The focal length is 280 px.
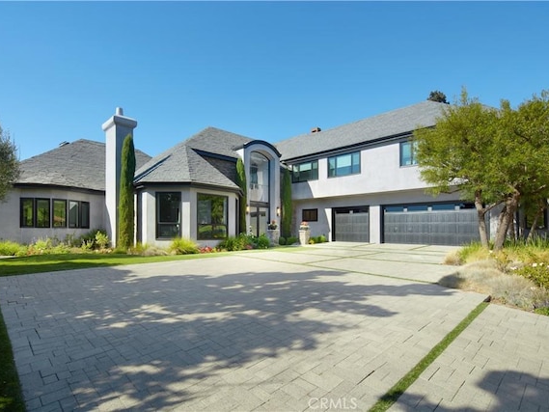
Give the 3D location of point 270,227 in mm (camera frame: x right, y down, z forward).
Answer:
(-315, 1547, 20140)

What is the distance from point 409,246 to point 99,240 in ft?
60.0

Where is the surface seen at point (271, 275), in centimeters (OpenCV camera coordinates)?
(-10, 209, 832)

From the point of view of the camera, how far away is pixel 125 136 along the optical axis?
15.9 m

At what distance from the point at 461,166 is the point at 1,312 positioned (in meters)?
13.1

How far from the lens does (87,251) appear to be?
564 inches

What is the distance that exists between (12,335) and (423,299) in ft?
23.3

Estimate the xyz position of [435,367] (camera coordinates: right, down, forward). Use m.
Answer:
(1.81, 1.82, 3.18)

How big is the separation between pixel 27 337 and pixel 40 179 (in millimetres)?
14949

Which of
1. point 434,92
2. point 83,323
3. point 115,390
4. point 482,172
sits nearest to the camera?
point 115,390

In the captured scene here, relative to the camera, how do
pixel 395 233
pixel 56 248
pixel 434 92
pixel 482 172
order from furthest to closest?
pixel 434 92 → pixel 395 233 → pixel 56 248 → pixel 482 172

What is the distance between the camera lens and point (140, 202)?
1516 centimetres

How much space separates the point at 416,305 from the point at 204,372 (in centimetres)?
429

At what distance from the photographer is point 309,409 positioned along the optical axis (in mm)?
2407

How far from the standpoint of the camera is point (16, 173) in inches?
498

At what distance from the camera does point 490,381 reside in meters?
2.92

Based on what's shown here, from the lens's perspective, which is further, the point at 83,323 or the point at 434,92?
the point at 434,92

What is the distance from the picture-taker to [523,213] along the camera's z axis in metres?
16.2

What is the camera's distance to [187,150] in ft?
57.4

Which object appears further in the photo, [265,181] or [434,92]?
[434,92]

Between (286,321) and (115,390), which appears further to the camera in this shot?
(286,321)

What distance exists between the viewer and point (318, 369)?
309cm

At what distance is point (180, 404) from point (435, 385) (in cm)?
247
